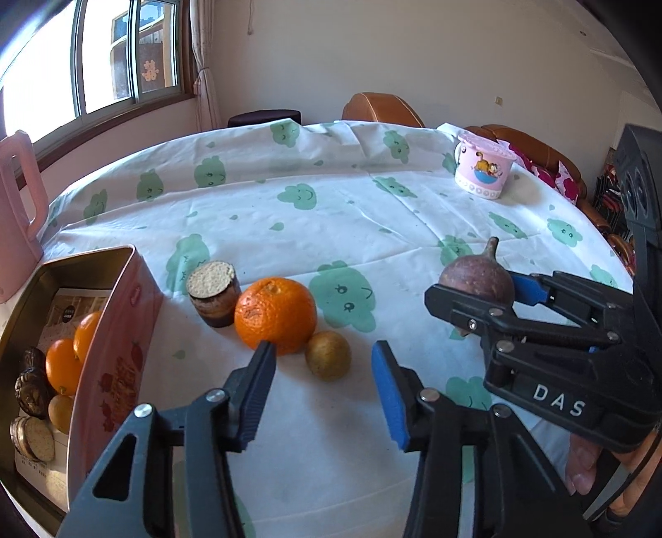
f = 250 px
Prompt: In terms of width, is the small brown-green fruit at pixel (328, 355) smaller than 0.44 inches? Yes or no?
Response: no

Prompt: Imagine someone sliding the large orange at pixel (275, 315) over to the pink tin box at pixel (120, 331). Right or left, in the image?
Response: left

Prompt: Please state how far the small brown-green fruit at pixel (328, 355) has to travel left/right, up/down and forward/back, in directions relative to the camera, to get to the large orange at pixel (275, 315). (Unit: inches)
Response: 1.0 inches left, 0.8 inches up and 0.1 inches forward

